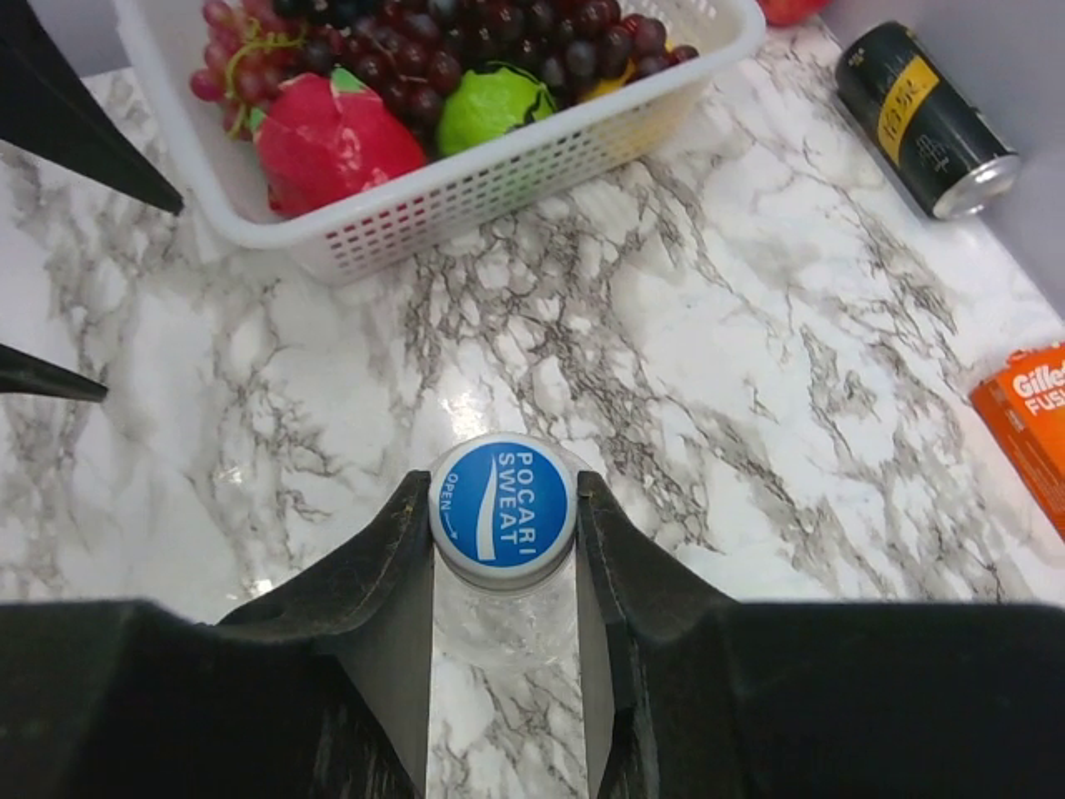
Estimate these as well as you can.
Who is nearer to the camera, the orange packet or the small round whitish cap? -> The small round whitish cap.
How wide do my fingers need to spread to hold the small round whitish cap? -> Approximately 0.027 meters.
